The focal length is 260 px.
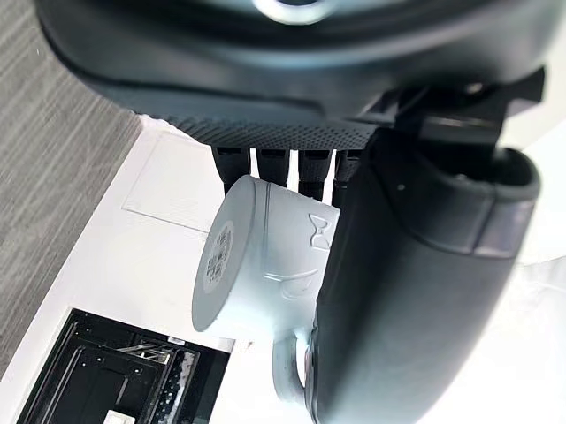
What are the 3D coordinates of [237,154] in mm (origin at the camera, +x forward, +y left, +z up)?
(121, 27, 33)

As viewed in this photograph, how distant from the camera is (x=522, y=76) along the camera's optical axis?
0.144ft

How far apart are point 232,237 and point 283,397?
5.9 centimetres

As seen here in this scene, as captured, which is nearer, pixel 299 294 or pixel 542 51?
pixel 542 51

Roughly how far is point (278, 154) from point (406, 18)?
0.087 metres

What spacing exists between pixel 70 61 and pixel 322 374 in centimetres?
8.5

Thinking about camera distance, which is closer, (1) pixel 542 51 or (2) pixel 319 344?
(1) pixel 542 51

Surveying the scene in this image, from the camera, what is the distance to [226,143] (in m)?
0.095

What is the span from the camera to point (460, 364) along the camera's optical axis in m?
0.054

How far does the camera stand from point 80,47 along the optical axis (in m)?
0.043

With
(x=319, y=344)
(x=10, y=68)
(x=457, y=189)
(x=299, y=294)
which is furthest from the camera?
(x=10, y=68)

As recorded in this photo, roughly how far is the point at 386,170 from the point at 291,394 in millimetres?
80

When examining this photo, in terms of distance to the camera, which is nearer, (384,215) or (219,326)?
(384,215)

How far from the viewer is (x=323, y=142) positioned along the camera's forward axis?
88mm

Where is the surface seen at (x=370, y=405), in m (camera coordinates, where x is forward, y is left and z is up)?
(0.062, -0.018, -0.043)

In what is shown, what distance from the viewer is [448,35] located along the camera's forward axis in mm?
37

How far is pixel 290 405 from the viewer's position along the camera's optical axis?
89 mm

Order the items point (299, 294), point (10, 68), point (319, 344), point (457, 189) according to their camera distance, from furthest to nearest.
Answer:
1. point (10, 68)
2. point (299, 294)
3. point (319, 344)
4. point (457, 189)

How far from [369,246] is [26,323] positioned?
1.462m

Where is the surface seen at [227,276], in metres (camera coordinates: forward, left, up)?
(0.093, 0.024, -0.018)

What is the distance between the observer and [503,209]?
0.040m

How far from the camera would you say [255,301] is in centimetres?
8.9
